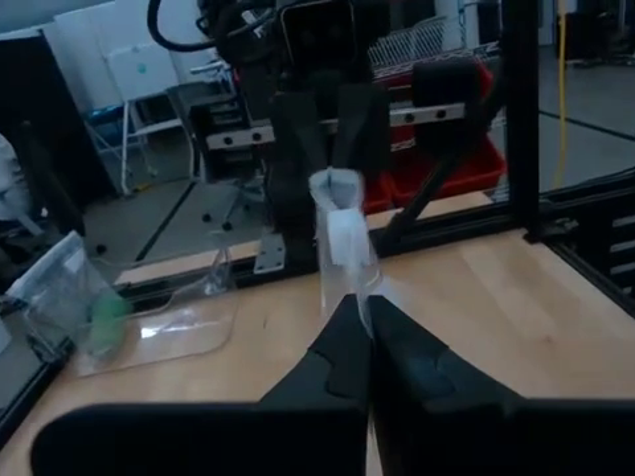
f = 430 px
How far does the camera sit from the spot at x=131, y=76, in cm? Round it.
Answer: Around 447 centimetres
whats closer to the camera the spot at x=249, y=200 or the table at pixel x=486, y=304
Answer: The table at pixel x=486, y=304
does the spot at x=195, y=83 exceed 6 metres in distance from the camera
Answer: No
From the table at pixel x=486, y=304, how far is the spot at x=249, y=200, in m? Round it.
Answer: Around 3.04 metres
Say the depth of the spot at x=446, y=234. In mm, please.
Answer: Around 678 millimetres
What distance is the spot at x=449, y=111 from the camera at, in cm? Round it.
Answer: Around 28 centimetres
